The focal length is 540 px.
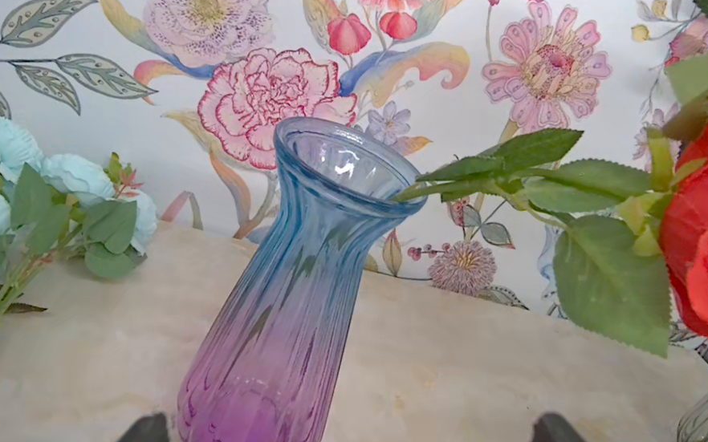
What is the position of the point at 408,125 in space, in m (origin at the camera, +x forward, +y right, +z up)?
(0.587, 0.059, 0.101)

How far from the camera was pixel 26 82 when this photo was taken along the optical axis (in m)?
0.495

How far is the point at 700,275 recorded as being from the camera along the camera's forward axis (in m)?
0.176

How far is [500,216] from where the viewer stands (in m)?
0.671

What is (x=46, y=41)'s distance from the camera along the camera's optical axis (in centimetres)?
48.1

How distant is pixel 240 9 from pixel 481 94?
27.2 cm

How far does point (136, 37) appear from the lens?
493 millimetres

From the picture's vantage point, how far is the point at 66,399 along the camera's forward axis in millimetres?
384

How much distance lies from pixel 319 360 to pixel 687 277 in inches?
9.06

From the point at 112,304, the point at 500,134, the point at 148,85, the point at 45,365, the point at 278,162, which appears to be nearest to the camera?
the point at 278,162

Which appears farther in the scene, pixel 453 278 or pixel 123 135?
pixel 453 278

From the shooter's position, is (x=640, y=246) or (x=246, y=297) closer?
(x=640, y=246)

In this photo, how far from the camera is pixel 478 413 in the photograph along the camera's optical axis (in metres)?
0.534

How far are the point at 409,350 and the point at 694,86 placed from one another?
425 mm

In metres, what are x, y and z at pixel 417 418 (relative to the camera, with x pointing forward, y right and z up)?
(0.498, 0.055, -0.157)

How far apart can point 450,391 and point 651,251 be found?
14.62 inches

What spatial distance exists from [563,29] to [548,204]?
1.332 ft

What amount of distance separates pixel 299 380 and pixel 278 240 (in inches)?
3.33

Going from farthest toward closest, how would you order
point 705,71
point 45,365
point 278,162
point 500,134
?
point 500,134 > point 45,365 > point 278,162 > point 705,71

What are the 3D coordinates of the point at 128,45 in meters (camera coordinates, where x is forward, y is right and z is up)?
(0.495, -0.215, 0.158)

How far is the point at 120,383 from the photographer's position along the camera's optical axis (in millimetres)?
410

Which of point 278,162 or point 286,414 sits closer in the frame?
point 278,162

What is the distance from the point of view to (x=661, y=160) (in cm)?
21.1
